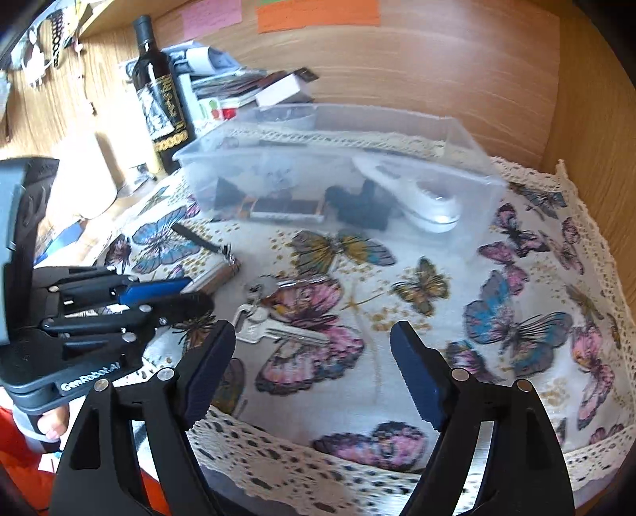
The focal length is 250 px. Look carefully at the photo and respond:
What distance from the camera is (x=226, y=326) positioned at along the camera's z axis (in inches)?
3.89

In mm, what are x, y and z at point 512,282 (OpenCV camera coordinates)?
(162, 15, 149)

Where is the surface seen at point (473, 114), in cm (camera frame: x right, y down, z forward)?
(26.2, -24.2, 27.9)

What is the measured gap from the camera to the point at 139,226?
22.2 centimetres

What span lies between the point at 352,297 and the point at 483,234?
4.35 inches

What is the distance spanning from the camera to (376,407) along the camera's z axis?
10.8cm

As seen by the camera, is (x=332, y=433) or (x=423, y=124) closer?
(x=332, y=433)

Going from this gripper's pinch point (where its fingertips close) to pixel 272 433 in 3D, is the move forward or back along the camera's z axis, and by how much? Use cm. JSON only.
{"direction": "back", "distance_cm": 2.8}

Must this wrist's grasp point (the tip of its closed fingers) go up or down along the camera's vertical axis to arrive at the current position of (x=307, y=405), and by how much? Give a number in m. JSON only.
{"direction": "down", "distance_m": 0.036}

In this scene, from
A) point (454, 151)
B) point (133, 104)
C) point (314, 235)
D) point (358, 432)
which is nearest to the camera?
point (358, 432)

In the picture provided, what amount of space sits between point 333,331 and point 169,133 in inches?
13.87

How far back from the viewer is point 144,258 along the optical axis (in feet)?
0.643

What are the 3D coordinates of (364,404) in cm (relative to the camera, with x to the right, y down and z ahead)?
(2.7, 7.3, 11.0)

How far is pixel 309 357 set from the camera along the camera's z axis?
13.1 cm

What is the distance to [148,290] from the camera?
13.6cm

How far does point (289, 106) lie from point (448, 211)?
0.754 feet

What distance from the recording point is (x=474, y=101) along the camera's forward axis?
262 mm

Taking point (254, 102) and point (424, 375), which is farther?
point (254, 102)

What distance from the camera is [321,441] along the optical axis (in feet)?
0.318

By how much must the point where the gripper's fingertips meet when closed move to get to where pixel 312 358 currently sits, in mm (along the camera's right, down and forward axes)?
(-1, 16, 1)

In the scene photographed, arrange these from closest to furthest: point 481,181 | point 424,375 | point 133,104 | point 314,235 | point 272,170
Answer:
point 424,375 < point 481,181 < point 272,170 < point 314,235 < point 133,104

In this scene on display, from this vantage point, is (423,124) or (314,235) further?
(423,124)

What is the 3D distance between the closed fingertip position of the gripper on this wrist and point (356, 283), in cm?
5.0

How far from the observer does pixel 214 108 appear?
30.6cm

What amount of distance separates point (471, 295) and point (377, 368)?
89 mm

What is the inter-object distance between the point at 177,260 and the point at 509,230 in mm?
318

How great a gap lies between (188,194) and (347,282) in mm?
223
